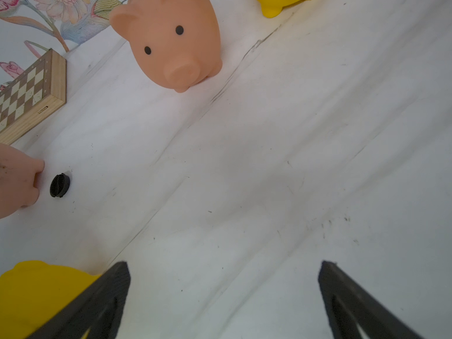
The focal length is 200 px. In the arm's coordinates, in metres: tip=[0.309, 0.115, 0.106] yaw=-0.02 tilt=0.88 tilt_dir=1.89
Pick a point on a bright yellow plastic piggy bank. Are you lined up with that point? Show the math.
Bright yellow plastic piggy bank: at (272, 6)
Going straight down, the gripper lands at: (262, 259)
Gap right in the picture ≈ 0.034 m
Gap up in the picture ≈ 0.259 m
Picture right, in the arm's axes = (cos(yaw), sin(yaw)) = (cos(-0.02), sin(-0.02)) = (1.000, -0.020)
Picture up, in the arm's axes = (-sin(yaw), cos(yaw)) = (0.020, 1.000)
Move = gap right * picture right + gap up * picture up = 0.034 * (1.000, -0.020) + 0.259 * (0.020, 1.000) = (0.039, 0.258) m
Goal = tip + move = (0.309, 0.115) + (0.039, 0.258) = (0.348, 0.373) m
Length of the move = sqrt(0.039^2 + 0.258^2) = 0.261 m
Lined up (within 0.02 m)? 0.261 >= 0.02, so no
